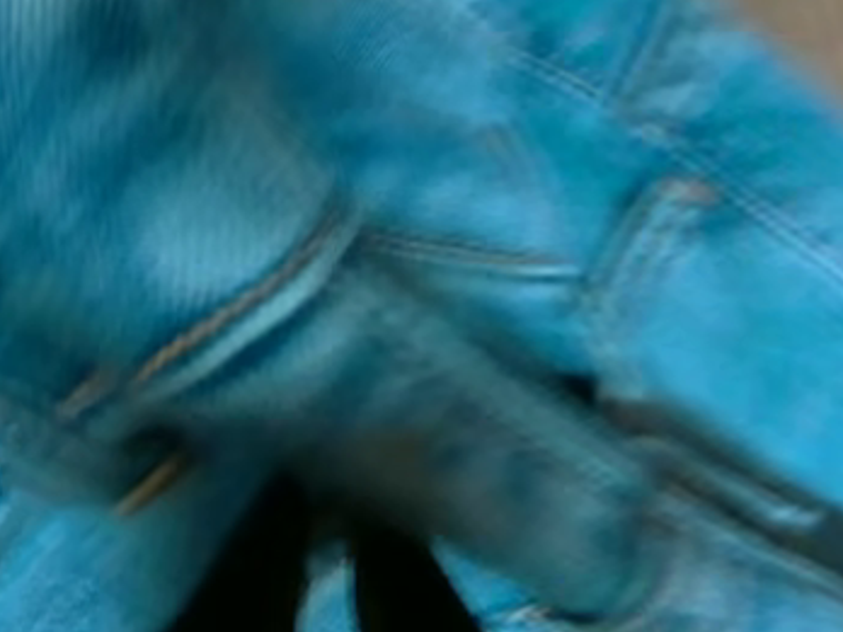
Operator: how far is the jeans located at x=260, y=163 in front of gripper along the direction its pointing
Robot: around 2.5in
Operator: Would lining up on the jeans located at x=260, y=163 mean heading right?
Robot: no
